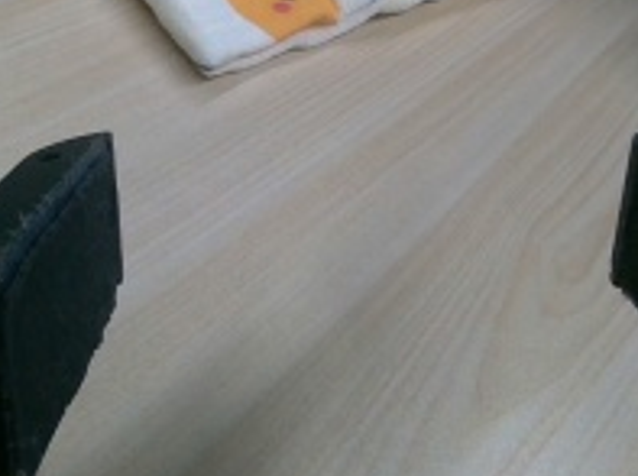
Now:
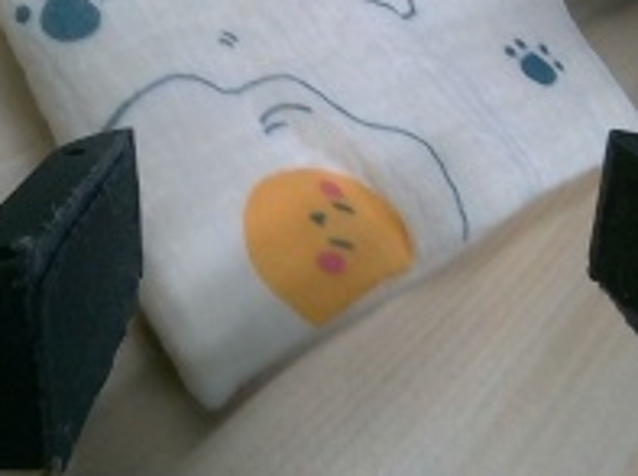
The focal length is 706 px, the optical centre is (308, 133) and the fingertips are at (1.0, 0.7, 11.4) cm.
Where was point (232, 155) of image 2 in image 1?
out of view
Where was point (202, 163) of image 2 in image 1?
out of view
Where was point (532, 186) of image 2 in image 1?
out of view
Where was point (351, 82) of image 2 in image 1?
out of view
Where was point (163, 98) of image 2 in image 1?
out of view
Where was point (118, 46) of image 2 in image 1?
out of view
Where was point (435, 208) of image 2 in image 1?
out of view
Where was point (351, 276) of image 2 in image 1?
[296, 14]
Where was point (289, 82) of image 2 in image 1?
out of view
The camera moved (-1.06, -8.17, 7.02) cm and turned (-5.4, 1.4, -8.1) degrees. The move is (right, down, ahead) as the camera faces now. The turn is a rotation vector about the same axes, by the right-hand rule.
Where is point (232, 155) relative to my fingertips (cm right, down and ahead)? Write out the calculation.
Same point in image 1: out of view, so can't triangulate
Depth by eye: about 13.3 cm
Right of the camera = (x - centre x) * depth / focal length = (232 - 308) * 13.3 / 706 = -1.4 cm
Down from the camera = (y - centre y) * depth / focal length = (155 - 133) * 13.3 / 706 = 0.4 cm
Offset = (right, down, depth) - fingertips = (-1.4, 0.4, 13.3) - (1.0, 0.7, 11.4) = (-2.4, -0.3, 1.9) cm
If I closed now, would that point be between the fingertips? no
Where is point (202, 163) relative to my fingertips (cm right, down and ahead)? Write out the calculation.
Same point in image 1: out of view, so can't triangulate
Depth by eye: about 12.8 cm
Right of the camera = (x - centre x) * depth / focal length = (202 - 308) * 12.8 / 706 = -1.9 cm
Down from the camera = (y - centre y) * depth / focal length = (163 - 133) * 12.8 / 706 = 0.5 cm
Offset = (right, down, depth) - fingertips = (-1.9, 0.5, 12.8) - (1.0, 0.7, 11.4) = (-2.9, -0.2, 1.4) cm
If I closed now, would that point be between the fingertips? maybe
